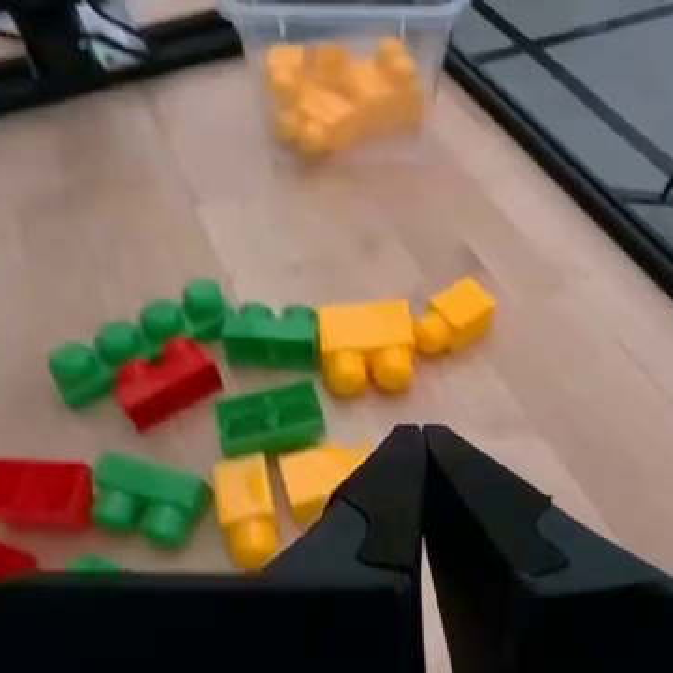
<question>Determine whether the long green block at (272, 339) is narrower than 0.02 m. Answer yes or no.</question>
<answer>no</answer>
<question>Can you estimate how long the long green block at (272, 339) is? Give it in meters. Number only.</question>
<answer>0.062</answer>
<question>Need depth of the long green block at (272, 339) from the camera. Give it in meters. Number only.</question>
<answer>0.402</answer>
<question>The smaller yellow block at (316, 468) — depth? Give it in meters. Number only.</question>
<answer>0.351</answer>
